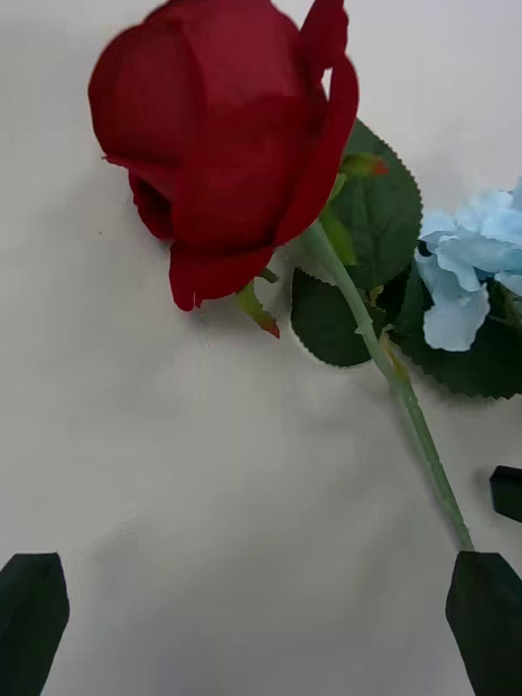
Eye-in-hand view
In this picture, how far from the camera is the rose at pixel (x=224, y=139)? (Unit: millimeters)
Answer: 106
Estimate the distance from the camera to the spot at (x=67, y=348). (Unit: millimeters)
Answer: 148
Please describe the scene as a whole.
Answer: A single red rose with a green stem and dark green leaves lies on a plain, pale surface. Part of a light blue flower with dark leaves is visible at the right edge. Dark gripper fingers appear in the lower corners, and part of another dark object is visible at the right edge.
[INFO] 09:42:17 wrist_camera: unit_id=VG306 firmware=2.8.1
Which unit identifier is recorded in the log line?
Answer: The identifier is VG306.
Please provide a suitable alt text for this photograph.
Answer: A red rose and a pale blue flower lie on a plain white surface, with dark gripper fingers at the lower edge.
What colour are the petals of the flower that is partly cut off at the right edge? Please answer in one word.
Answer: Blue
